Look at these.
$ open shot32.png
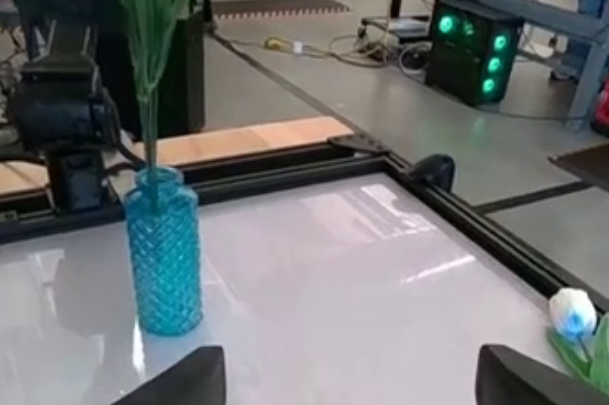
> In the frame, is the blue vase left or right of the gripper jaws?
Left
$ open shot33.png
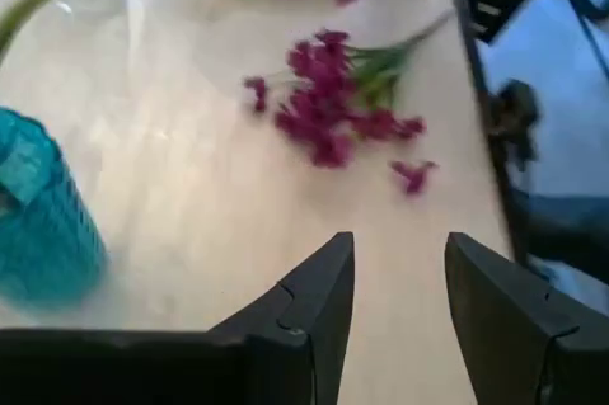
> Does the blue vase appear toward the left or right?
Left
